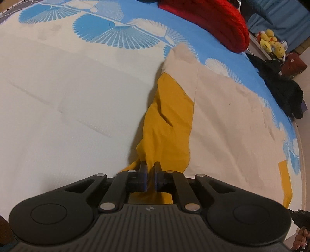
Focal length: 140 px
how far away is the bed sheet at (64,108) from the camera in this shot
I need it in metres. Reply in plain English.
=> The distance from the camera to the bed sheet at (64,108) is 0.212 metres.
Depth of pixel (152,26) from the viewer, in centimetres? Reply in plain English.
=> The z-distance from the camera to pixel (152,26) is 43.8 centimetres.
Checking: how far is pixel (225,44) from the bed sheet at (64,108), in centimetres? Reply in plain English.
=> The Euclidean distance from pixel (225,44) to the bed sheet at (64,108) measures 90.6 centimetres.
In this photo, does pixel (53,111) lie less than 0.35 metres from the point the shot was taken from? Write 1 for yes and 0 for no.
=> 1
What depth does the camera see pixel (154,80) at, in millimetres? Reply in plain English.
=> From the lens, pixel (154,80) is about 316 millimetres away.
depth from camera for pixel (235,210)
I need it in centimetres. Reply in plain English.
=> Pixel (235,210) lies at roughly 5.1 centimetres from the camera.
